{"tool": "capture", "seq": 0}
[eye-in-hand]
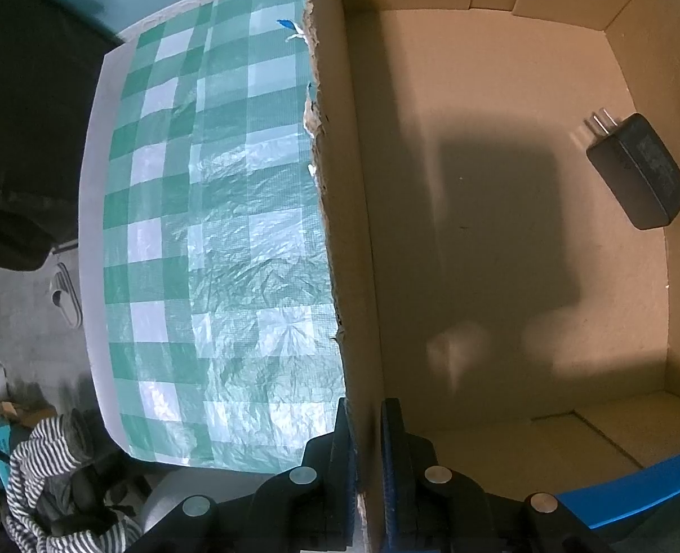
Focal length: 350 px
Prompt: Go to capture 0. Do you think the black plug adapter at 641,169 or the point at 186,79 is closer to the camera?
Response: black plug adapter at 641,169

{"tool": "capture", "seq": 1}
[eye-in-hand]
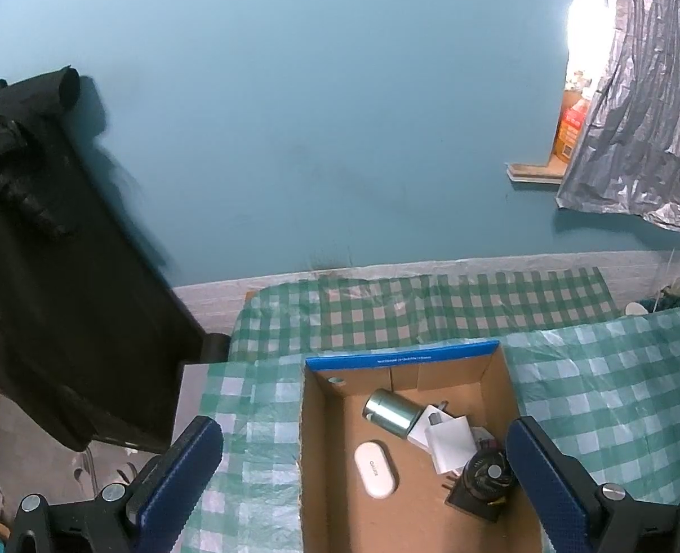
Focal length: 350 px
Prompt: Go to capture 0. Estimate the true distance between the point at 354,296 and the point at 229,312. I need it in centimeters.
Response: 12.7

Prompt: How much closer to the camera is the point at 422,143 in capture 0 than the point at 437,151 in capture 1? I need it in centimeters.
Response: 51.4

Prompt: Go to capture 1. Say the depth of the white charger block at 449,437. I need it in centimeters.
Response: 34.8

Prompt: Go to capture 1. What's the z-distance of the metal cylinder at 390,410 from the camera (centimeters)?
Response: 39.6

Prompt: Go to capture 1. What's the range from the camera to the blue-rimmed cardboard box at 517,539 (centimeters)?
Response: 25.9

